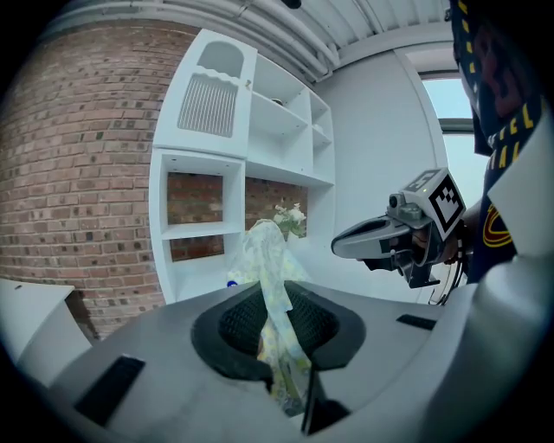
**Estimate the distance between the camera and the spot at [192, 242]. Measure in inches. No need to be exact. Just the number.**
24

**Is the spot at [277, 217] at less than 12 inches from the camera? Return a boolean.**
false

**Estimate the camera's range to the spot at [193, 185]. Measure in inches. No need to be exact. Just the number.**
24

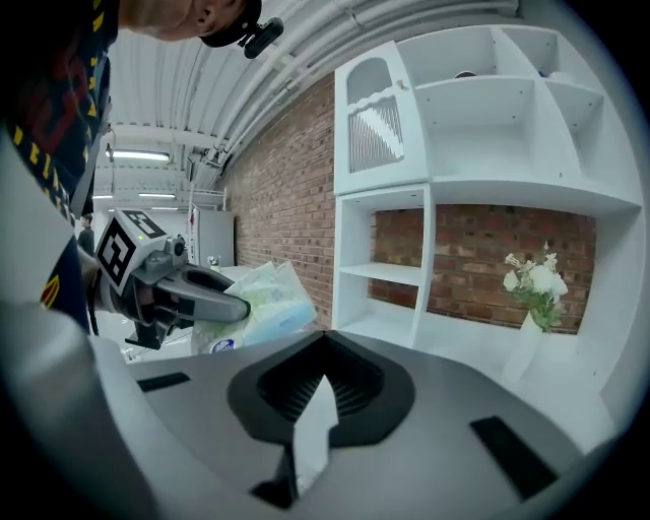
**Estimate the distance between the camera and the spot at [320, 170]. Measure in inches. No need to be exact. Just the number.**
38

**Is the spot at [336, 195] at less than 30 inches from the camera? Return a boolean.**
true

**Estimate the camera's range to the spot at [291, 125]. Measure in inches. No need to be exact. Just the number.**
47

